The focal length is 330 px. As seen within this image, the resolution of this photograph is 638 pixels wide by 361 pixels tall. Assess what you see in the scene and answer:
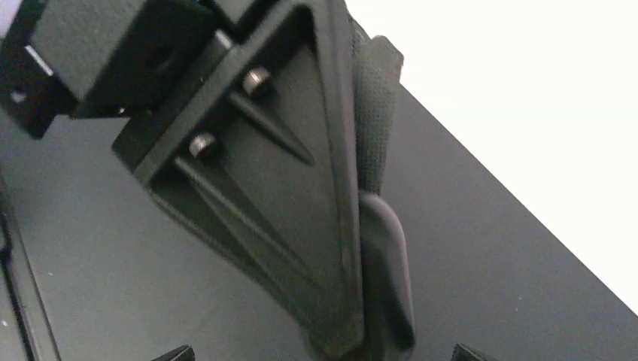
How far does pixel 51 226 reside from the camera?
0.336m

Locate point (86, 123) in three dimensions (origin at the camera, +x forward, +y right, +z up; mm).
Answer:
(422, -299, 76)

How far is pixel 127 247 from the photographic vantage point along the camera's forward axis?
1.142 feet

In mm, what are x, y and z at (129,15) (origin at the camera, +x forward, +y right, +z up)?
(56, -32, 29)

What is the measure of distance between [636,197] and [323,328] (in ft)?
2.179

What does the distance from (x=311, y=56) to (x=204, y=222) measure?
51 millimetres

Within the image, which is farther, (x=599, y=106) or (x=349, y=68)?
(x=599, y=106)

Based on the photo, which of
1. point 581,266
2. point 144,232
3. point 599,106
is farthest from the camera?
point 581,266

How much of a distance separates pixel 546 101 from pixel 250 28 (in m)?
0.661

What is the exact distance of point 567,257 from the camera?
580 millimetres

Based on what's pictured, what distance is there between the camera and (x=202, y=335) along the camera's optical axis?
1.058 ft

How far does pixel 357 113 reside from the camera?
0.323ft

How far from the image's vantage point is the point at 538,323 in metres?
0.469

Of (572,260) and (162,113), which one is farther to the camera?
(572,260)

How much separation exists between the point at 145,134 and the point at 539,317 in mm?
585

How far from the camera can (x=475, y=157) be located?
2.220ft

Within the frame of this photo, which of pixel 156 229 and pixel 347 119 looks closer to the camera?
pixel 347 119

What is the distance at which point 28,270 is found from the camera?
1.008 feet

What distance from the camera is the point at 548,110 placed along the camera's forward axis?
56.8 cm

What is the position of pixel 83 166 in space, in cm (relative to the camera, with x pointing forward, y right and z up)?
(38.7, -27.7, 1.8)

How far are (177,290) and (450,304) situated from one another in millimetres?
345

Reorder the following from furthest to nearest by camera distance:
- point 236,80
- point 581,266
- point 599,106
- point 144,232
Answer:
point 581,266
point 599,106
point 144,232
point 236,80

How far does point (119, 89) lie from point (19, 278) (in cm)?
35.3
